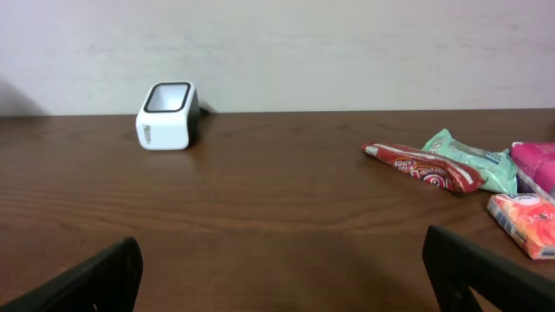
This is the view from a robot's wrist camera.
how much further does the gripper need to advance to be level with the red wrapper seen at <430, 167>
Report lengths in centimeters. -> 26.2 centimeters
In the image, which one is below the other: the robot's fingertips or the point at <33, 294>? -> the point at <33, 294>
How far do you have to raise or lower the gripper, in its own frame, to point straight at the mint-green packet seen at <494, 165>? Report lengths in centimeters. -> down 8.8 centimeters
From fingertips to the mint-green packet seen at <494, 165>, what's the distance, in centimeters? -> 38.2 centimeters
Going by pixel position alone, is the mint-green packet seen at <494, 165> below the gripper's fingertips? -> no
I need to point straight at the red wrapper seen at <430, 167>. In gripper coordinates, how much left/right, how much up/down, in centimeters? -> right 20.5 centimeters, then down 9.9 centimeters
